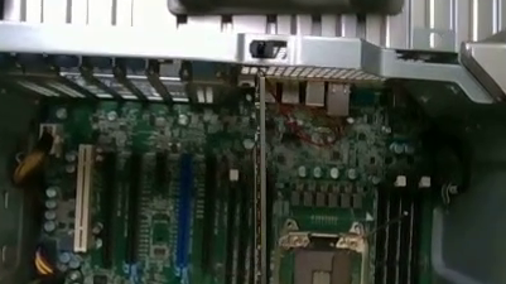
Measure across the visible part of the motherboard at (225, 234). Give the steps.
Actual size ≈ 31.8 cm
Opposite edges: (42, 230), (427, 239)
Size in the image = √((427 − 42)² + (239 − 230)²) = 385 px
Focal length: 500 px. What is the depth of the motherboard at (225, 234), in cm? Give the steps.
Depth = focal length × actual size / size in the image = 500 × 31.8 / 385 = 41.3 cm
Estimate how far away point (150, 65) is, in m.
0.30
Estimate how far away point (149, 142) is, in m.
0.41
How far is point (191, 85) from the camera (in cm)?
32.0
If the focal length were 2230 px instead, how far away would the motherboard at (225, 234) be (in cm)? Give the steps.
Depth = focal length × actual size / size in the image = 2230 × 31.8 / 385 = 184.2 cm
